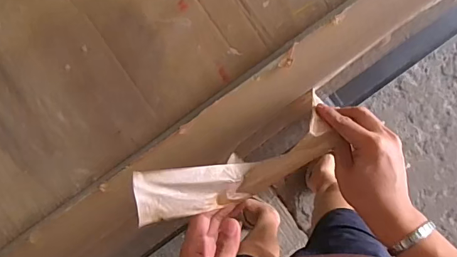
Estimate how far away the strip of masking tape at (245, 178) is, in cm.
41.8
